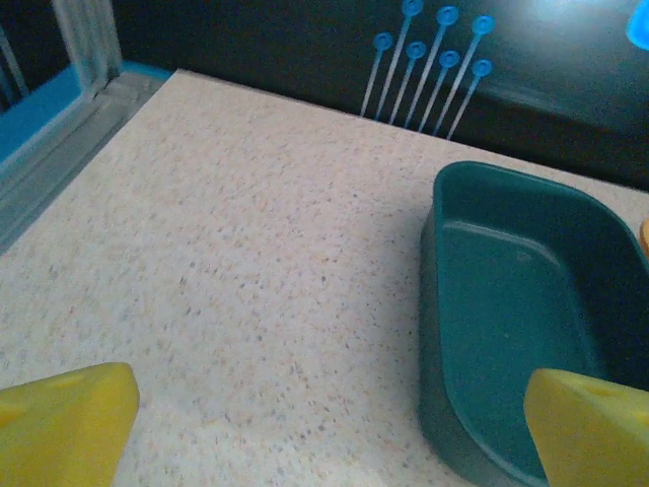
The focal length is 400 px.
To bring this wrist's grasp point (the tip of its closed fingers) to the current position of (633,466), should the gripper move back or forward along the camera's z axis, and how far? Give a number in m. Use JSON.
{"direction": "back", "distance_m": 0.031}

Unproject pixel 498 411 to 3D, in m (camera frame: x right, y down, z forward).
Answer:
(0.115, 0.111, 0.259)

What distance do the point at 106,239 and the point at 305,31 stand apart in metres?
0.30

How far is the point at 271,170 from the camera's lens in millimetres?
376

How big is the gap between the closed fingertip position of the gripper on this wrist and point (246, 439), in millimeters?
158

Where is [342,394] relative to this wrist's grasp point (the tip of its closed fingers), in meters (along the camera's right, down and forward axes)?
(0.010, 0.062, 0.157)

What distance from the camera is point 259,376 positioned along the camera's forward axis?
24.7 cm

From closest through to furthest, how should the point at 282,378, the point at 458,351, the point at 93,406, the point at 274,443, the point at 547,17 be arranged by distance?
the point at 93,406 → the point at 274,443 → the point at 282,378 → the point at 458,351 → the point at 547,17

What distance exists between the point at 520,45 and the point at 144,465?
479 millimetres

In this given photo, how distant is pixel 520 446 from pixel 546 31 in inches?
15.01

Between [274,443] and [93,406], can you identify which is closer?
[93,406]

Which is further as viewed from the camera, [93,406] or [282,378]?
[282,378]

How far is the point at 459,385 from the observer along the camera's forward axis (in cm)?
26.5

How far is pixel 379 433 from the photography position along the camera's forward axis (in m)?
0.24

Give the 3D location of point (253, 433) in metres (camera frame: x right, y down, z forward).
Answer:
(-0.041, 0.110, 0.226)

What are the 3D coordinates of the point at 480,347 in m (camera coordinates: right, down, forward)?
(0.114, 0.076, 0.288)

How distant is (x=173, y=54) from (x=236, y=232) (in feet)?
0.93

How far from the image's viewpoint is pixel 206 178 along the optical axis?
35.4cm

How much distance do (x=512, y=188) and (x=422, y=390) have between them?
0.20m

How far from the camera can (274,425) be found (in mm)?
230

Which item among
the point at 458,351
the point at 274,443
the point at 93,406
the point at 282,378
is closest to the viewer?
the point at 93,406

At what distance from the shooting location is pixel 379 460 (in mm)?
229

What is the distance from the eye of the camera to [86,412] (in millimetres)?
76

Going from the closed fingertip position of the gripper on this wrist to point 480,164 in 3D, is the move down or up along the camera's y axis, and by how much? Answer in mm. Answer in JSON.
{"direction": "up", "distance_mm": 99}

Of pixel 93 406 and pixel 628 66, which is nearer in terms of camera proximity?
pixel 93 406

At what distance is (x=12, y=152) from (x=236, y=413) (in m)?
0.34

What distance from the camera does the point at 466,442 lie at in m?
0.19
